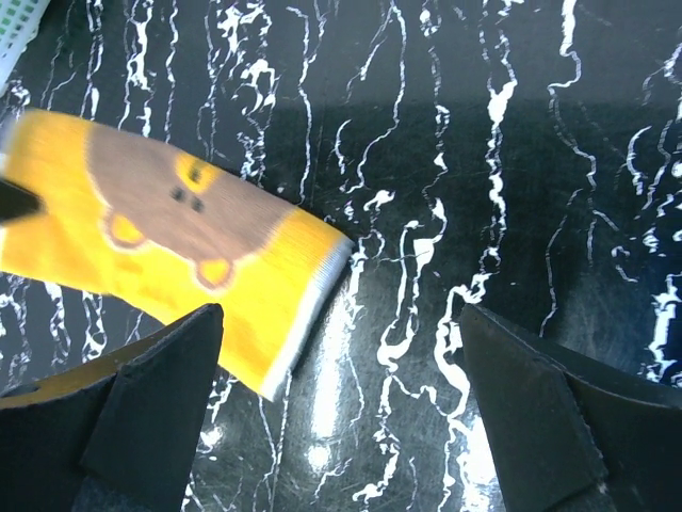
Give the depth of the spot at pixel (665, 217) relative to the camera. That's 0.241 m.
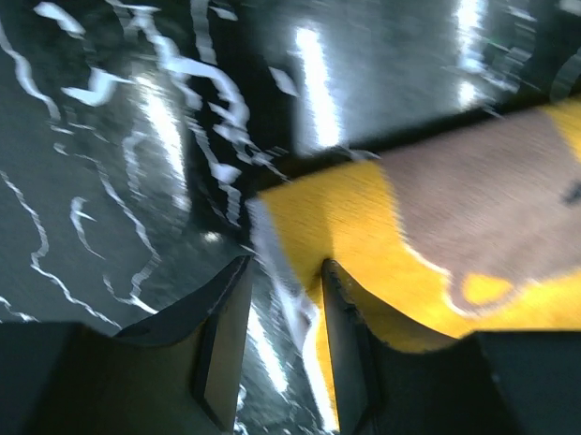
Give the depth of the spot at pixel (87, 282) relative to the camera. That's 0.155 m.
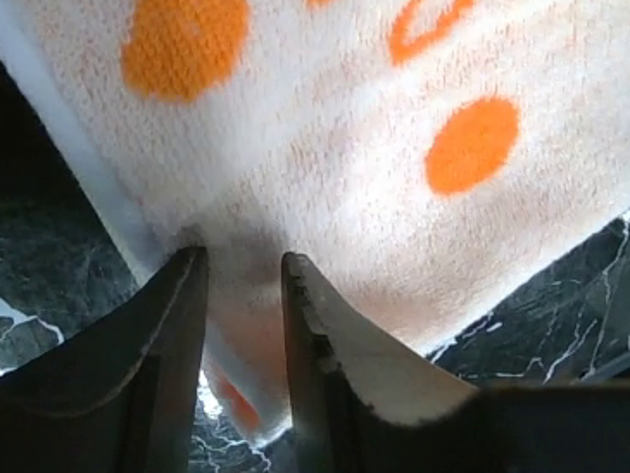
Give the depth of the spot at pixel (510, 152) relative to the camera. That's 0.166 m.
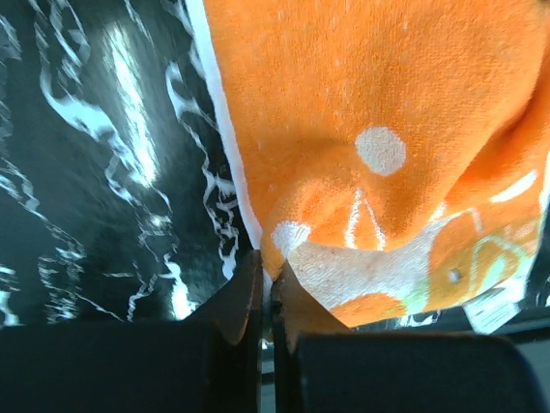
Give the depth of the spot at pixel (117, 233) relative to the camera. That's 0.210 m.
